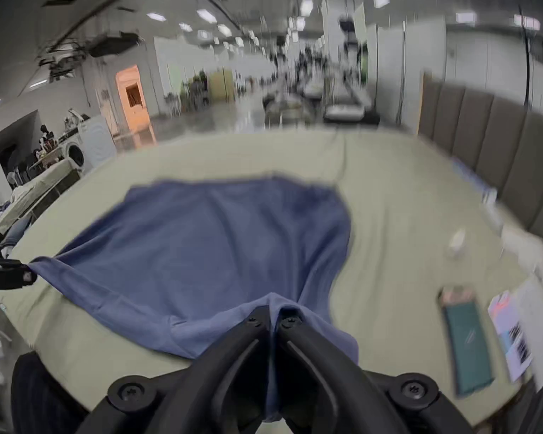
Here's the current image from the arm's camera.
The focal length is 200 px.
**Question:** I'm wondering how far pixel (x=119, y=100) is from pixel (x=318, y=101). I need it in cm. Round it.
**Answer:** 668

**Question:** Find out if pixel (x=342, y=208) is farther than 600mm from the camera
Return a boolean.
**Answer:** False

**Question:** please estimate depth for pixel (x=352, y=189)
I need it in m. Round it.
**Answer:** 0.45

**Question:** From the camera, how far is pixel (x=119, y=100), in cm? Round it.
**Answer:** 500

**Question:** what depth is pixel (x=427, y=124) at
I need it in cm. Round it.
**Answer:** 74

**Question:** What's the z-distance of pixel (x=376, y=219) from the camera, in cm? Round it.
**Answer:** 36

